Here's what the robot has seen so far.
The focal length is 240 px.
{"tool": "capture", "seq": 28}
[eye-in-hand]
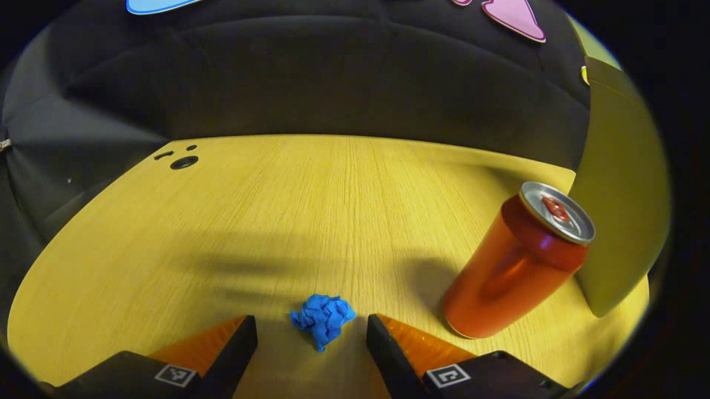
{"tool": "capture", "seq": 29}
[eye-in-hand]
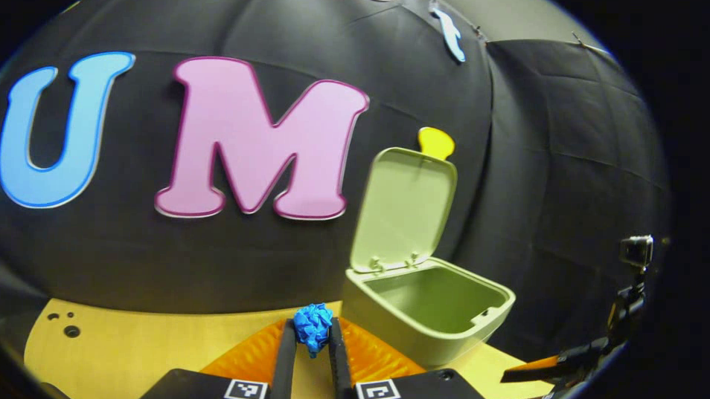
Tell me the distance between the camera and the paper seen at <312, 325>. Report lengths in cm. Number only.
12.4

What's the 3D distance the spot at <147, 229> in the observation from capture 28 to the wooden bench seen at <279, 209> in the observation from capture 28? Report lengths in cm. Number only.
15.3

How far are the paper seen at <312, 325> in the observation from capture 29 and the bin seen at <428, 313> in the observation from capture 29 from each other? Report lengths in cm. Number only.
34.9

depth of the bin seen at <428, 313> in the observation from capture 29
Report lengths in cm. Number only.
38.7

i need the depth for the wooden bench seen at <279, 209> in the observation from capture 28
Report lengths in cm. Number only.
23.2

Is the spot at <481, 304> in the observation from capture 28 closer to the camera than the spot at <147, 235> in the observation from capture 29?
Yes.

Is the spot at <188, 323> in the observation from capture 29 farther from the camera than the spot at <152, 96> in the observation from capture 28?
Yes.

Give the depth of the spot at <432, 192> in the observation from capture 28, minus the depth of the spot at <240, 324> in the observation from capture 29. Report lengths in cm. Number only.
-14.9

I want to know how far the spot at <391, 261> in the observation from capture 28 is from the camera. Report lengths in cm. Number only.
18.6

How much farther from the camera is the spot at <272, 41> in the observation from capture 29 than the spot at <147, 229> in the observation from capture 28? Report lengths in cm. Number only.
14.2

